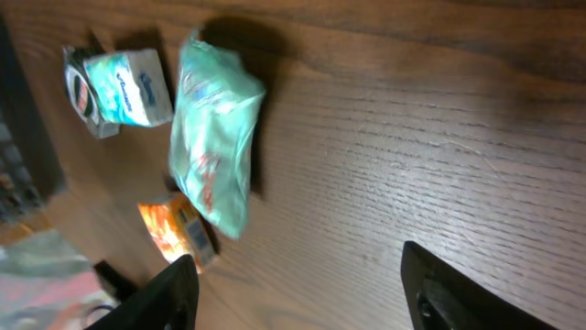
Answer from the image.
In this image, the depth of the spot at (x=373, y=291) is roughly 18 cm.
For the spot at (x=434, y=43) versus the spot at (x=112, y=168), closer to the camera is the spot at (x=434, y=43).
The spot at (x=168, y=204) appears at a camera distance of 25 cm.
